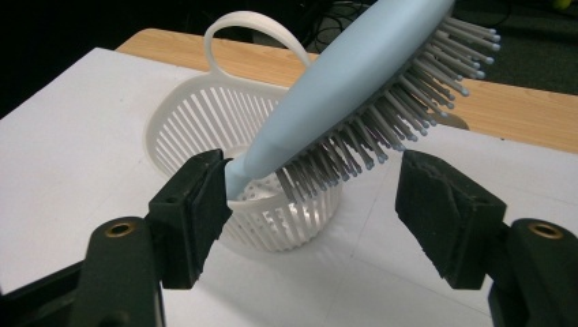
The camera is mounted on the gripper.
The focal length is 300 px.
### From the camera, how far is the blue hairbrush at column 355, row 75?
It's about 83 millimeters away.

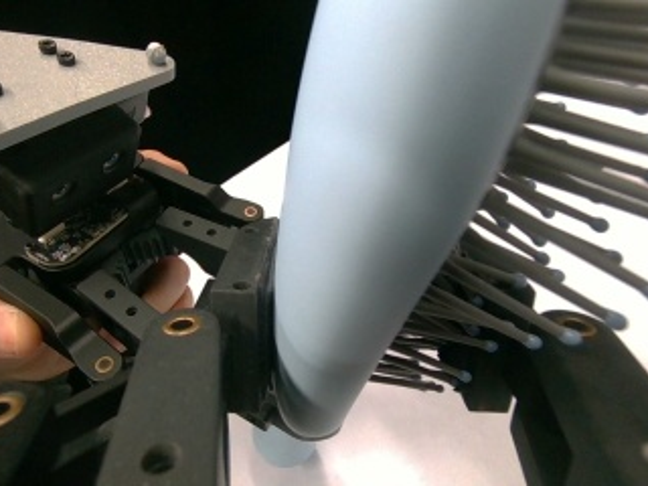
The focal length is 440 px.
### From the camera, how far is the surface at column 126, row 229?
It's about 157 millimeters away.

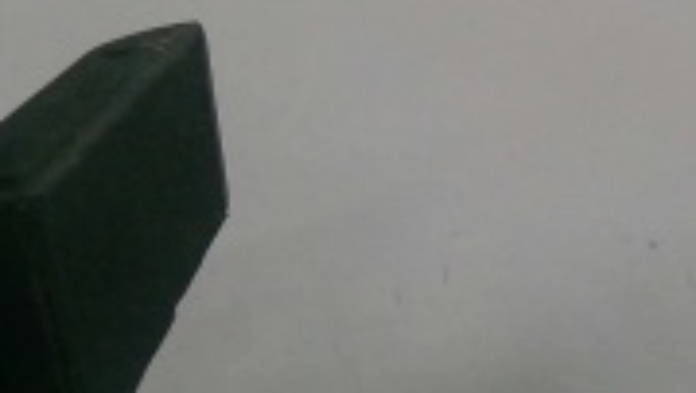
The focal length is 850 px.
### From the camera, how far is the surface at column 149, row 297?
It's about 89 millimeters away.

